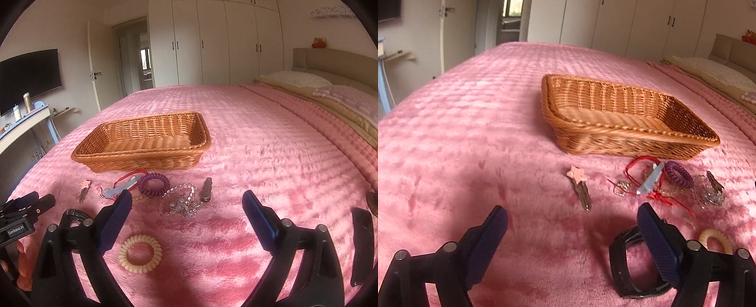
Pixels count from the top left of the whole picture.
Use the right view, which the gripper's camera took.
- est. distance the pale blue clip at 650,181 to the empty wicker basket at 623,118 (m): 0.169
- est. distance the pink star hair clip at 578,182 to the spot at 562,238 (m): 0.068
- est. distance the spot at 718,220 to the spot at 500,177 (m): 0.283
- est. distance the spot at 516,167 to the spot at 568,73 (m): 0.461
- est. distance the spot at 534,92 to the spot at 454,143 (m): 0.224
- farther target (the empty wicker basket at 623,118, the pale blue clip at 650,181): empty wicker basket
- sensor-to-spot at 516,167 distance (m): 0.219
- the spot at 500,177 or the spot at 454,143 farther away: spot at 454,143
